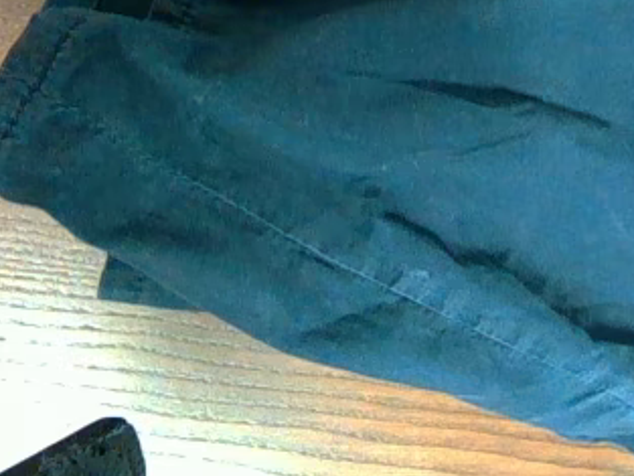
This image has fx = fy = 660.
**Estimate the distance that separates the point at (181,223) and the point at (560,250). Use metres. Round it.**
0.16 metres

**What depth would a depth sensor at the camera report for the point at (33,165), in metres? Round it.**
0.23 metres

**Would you say the point at (35,31) or the point at (487,134) is farther from the camera?**
the point at (487,134)

**How much distance separates the camera from the point at (181,223), in metres? Round it.**
0.24 metres

**I want to know how far the point at (487,134) is from the point at (35,31). Use metres. Round it.**
0.16 metres

**what is distance of the point at (622,136) to the camera
Use metres. Round it.**
0.29 metres

